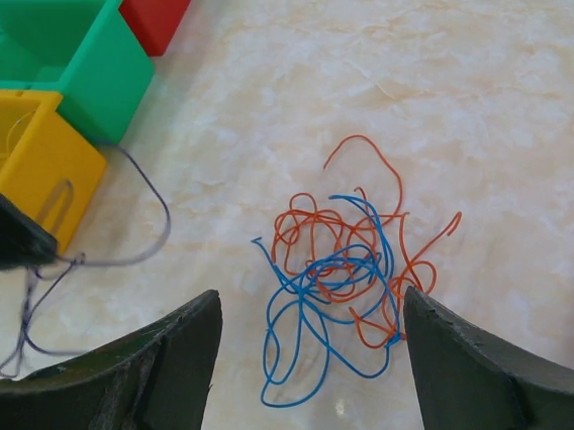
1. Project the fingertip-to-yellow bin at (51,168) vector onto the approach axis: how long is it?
Along the tool axis, the yellow bin at (51,168) sits beyond the tool tip by 6.4 inches.
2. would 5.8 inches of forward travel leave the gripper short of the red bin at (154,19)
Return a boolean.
True
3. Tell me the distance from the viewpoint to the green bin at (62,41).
The camera is separated from the green bin at (62,41) by 15.9 inches.
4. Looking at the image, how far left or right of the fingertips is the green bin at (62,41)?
The TCP must translate sideways to align with the green bin at (62,41), by 10.4 inches left.
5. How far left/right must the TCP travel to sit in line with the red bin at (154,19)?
To be in line with the red bin at (154,19), the fingertips should slide 6.6 inches left.
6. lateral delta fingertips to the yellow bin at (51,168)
Seen from the wrist camera, the yellow bin at (51,168) is offset from the fingertips by 8.2 inches left.
